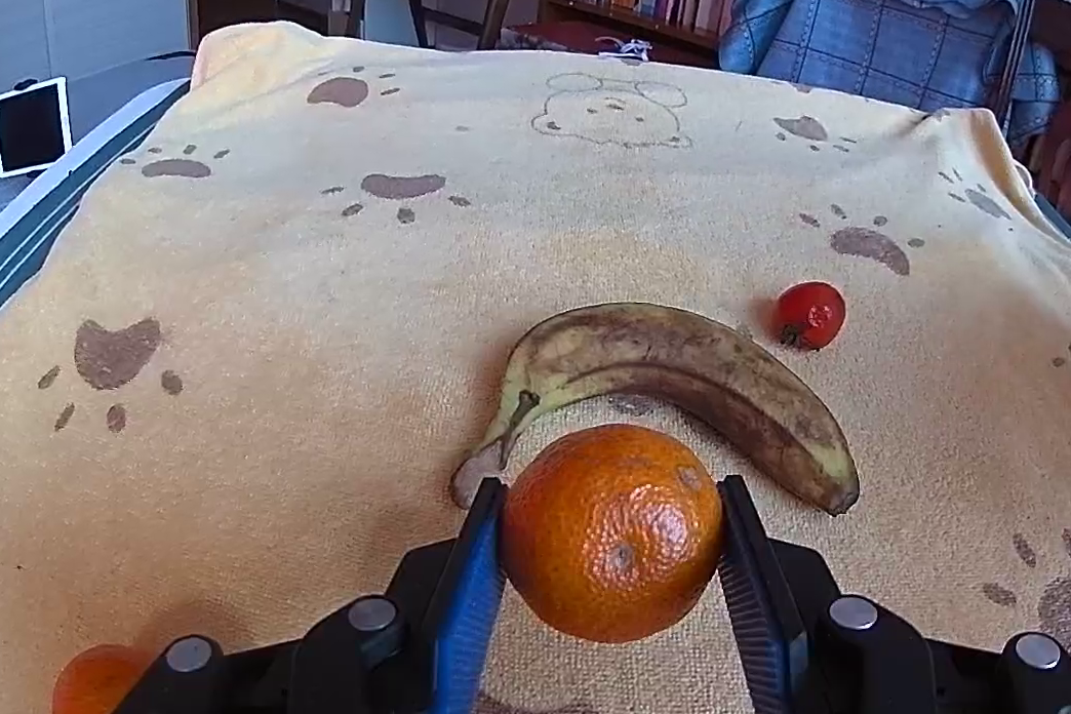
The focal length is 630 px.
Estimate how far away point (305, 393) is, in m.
0.192
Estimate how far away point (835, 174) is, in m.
0.377
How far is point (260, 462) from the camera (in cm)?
16.9
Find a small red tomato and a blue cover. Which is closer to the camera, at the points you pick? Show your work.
Small red tomato: at (810, 315), depth ≈ 23.6 cm
Blue cover: at (885, 5), depth ≈ 95.8 cm
Depths: 23.6 < 95.8
Closer: small red tomato
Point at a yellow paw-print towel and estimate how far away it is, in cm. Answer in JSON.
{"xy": [311, 292], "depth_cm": 22.5}
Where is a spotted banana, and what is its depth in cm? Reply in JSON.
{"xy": [680, 374], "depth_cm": 20.1}
